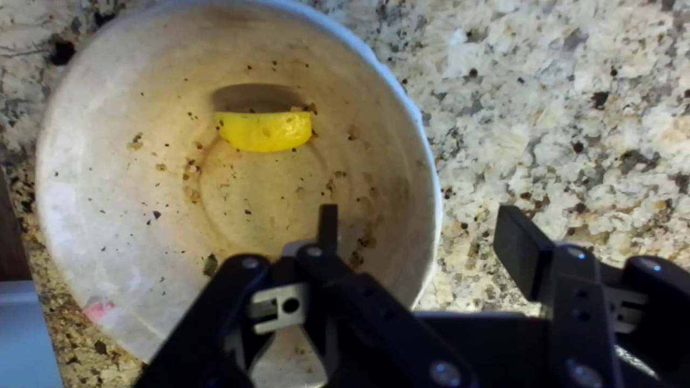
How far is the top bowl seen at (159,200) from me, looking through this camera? That's 0.245 m.
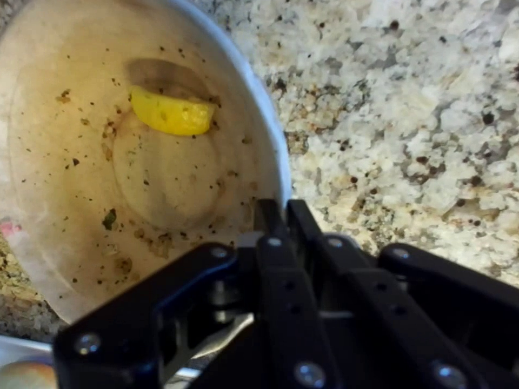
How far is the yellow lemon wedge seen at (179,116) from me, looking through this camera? That's 0.233 m.
